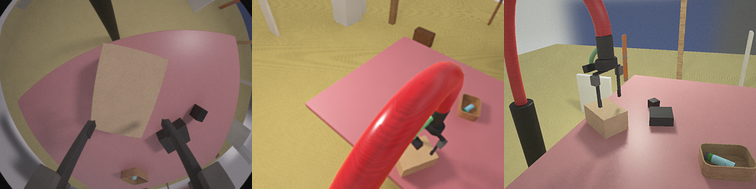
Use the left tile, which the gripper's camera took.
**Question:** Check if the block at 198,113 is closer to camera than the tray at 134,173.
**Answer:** yes

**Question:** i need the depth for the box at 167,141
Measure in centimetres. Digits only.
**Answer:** 18.9

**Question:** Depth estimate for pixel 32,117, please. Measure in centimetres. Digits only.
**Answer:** 22.0

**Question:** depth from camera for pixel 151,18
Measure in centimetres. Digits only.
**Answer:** 78.9

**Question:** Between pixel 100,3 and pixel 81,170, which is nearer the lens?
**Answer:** pixel 100,3

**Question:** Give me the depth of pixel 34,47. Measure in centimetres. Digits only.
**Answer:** 83.0

